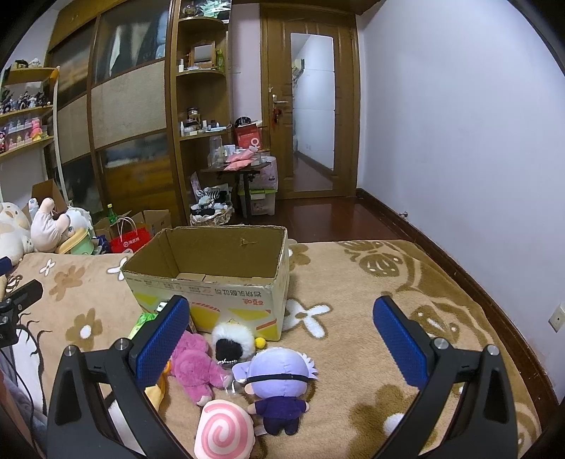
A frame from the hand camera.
Say whether the spot at [299, 373] sits closer to the lens than the spot at [330, 132] does. Return a boolean.

True

i need the depth for the spot at [323, 322]

308 mm

quick q: the spot at [183, 97] under 2000 mm from the cam? Return a boolean.

True

If you measured from the camera, would the spot at [295, 77] or the spot at [248, 321] be closer?

The spot at [248, 321]

